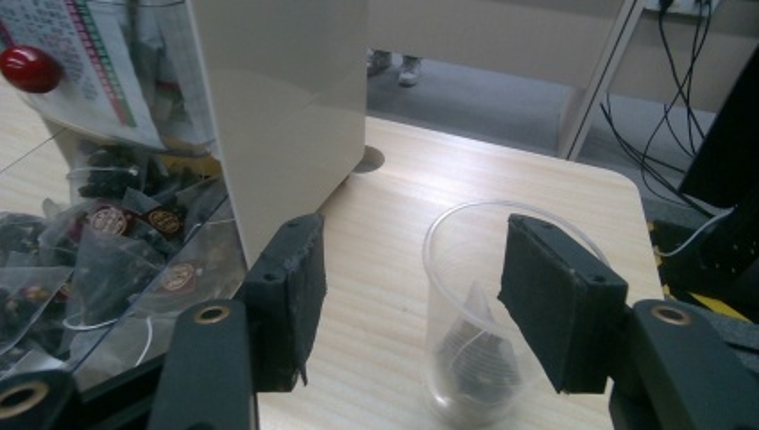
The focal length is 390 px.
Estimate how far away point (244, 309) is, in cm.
6.8
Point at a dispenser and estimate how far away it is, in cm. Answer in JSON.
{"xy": [276, 108], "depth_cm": 19.2}
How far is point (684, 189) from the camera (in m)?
1.19
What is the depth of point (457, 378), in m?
0.17
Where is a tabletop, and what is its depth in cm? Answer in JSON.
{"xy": [430, 169], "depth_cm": 35.8}
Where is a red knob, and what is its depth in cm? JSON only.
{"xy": [31, 68], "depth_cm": 14.5}
